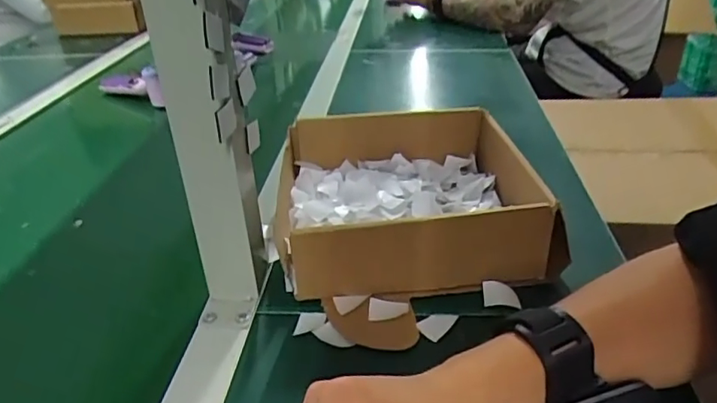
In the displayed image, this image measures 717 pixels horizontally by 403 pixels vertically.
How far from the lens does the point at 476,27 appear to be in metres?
1.088

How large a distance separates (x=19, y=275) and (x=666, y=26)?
131.0cm

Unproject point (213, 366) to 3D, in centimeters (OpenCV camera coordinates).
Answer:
(-10.3, 11.7, 39.3)

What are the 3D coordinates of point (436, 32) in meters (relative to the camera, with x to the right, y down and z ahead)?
(0.154, -0.334, 1.092)

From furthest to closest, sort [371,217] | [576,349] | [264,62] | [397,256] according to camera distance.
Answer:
1. [264,62]
2. [371,217]
3. [397,256]
4. [576,349]

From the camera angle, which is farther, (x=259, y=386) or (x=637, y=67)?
(x=637, y=67)

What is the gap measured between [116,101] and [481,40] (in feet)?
2.128

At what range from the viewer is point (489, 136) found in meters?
0.539

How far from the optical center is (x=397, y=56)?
1.024 metres

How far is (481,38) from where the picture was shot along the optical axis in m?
1.043

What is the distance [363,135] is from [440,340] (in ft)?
0.915

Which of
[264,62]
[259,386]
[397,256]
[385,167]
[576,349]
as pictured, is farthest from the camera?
[264,62]

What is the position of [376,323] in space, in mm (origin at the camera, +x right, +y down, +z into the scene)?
(14, 90, 408)

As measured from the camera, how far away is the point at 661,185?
2.612 feet

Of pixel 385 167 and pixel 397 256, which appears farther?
pixel 385 167

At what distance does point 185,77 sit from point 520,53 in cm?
126.3

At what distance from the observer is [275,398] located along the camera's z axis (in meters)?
0.359

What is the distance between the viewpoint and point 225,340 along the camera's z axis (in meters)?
0.407

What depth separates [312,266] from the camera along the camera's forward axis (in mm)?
414

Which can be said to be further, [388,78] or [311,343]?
[388,78]

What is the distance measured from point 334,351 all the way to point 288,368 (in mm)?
34

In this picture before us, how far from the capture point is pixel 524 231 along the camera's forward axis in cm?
41.4

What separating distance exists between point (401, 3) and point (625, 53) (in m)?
0.521
